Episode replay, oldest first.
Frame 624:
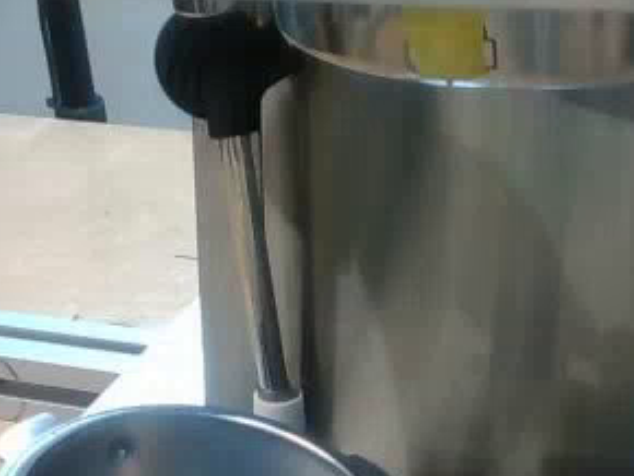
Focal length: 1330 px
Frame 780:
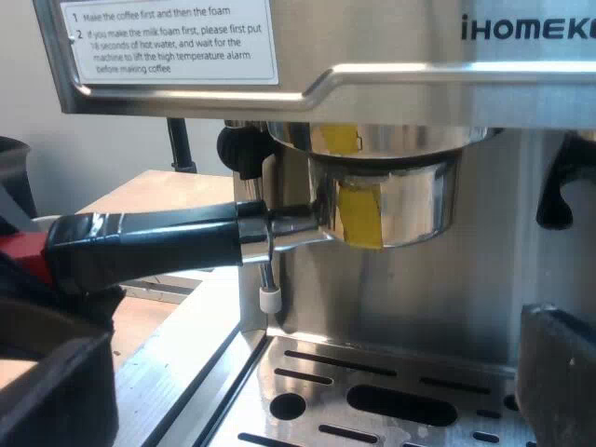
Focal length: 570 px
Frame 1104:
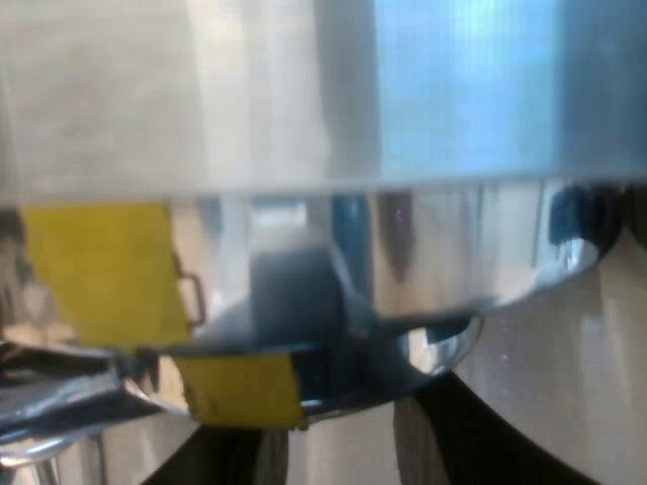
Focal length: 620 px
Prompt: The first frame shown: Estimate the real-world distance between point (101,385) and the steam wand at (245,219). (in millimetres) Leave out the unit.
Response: 187

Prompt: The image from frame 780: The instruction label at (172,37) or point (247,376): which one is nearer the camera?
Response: instruction label at (172,37)

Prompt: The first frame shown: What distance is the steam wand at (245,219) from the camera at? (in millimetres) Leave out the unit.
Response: 314

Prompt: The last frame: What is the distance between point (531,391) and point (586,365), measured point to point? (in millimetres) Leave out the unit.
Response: 15

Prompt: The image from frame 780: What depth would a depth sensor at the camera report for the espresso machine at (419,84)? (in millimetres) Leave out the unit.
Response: 153

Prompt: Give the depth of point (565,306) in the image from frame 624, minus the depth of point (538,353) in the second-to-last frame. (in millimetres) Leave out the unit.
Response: 200

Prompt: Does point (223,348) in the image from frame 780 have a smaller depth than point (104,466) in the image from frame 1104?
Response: no

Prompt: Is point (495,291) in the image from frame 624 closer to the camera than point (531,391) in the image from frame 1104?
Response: no

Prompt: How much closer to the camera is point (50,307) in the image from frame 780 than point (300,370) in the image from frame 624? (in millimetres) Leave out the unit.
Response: 124

